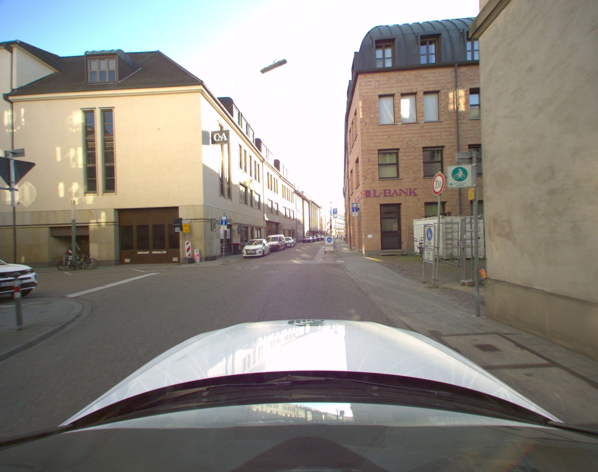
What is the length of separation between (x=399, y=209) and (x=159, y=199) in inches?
673

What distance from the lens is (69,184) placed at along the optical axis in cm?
1633

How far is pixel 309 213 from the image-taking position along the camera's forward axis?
219 feet

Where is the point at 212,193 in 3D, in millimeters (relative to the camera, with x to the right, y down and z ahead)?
(-6971, -3123, 17112)

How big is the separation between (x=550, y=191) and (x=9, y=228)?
28398 mm

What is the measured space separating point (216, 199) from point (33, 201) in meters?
12.9

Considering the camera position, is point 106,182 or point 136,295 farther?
point 106,182

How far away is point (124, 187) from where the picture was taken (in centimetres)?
1615

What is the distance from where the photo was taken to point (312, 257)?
16080 millimetres

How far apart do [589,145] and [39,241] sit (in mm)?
26537

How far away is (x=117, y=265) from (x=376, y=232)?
18.8 meters

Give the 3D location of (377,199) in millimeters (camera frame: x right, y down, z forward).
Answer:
(5084, -2368, 15385)

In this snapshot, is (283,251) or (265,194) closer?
(283,251)

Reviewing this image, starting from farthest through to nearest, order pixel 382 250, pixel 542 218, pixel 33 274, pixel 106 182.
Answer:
pixel 106 182 → pixel 382 250 → pixel 33 274 → pixel 542 218

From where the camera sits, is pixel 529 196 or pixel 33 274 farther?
pixel 33 274

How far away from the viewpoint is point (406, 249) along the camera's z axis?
15208mm

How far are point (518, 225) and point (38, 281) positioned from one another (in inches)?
500

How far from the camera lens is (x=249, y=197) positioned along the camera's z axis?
83.7 ft

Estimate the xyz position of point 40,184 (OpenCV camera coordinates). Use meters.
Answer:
(-19.28, -3.64, 16.42)

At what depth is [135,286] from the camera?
309 inches

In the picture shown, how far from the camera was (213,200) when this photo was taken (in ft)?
56.7

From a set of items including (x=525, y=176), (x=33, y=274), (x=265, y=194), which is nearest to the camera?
(x=525, y=176)

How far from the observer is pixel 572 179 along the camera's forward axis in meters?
2.64
